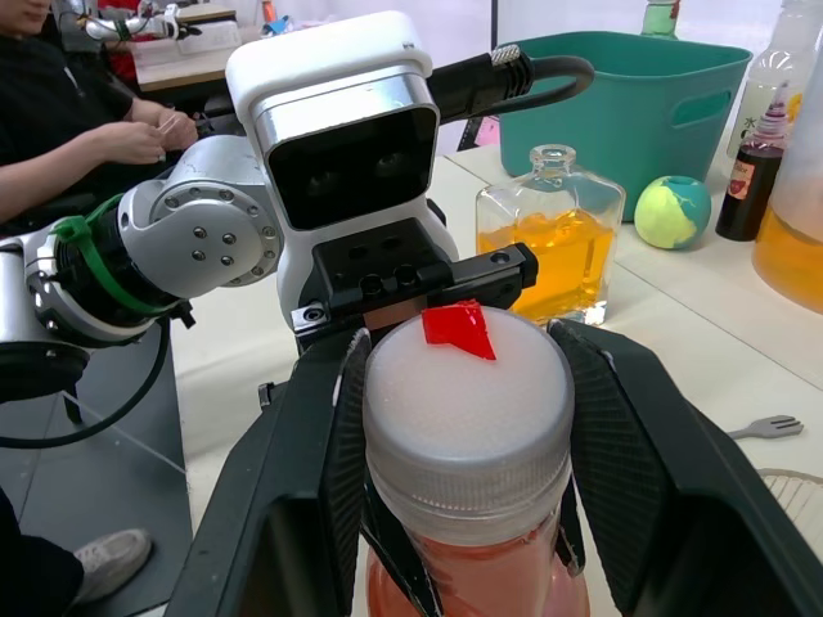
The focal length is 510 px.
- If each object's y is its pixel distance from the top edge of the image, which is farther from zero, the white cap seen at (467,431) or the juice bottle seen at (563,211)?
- The white cap.
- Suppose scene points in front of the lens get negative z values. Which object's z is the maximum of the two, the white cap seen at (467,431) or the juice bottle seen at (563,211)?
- The white cap.
